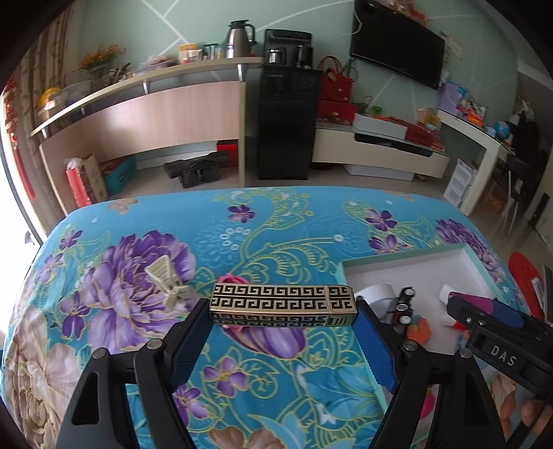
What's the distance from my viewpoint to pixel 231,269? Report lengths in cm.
25.9 cm.
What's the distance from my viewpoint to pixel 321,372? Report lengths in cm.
17.9 cm.
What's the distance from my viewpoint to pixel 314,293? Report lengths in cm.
11.1 cm.
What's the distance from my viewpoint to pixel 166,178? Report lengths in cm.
123.1 cm.
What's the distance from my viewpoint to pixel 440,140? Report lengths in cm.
143.2 cm.
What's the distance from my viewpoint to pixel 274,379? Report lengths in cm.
17.2 cm.
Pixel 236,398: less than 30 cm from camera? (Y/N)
Y.
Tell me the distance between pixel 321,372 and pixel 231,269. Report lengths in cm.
16.0 cm.
